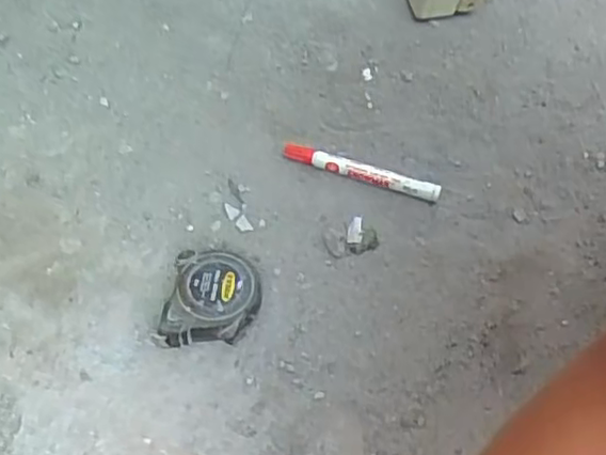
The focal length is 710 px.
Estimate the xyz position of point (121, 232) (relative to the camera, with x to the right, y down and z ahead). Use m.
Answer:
(-0.159, 0.004, 0.631)

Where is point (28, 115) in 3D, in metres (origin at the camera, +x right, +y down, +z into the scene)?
(-0.266, -0.108, 0.700)

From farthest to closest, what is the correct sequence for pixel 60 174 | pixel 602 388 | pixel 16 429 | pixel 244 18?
1. pixel 244 18
2. pixel 60 174
3. pixel 16 429
4. pixel 602 388

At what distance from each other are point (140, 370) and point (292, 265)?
154 mm

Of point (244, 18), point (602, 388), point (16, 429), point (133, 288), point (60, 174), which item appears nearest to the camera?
point (602, 388)

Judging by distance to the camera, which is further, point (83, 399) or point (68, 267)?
point (68, 267)

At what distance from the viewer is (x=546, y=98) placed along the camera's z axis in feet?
2.309

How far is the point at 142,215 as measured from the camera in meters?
0.642

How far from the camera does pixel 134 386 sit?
0.559 metres

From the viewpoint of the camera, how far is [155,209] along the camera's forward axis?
64.4 cm

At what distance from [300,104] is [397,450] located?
1.111 ft

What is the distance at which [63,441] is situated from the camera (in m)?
0.535

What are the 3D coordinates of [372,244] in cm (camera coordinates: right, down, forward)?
(6.2, 1.5, 63.3)

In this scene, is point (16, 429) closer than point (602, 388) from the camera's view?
No

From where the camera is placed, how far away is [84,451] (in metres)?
0.532

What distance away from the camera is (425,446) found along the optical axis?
0.542 m

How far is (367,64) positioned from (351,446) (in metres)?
0.383

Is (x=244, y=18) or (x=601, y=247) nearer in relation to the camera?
(x=601, y=247)

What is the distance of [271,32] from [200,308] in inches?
12.94

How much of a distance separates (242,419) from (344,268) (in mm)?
155

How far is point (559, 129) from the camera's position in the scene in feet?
2.260

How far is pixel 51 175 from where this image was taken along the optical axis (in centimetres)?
66.3

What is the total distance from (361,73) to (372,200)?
0.145m
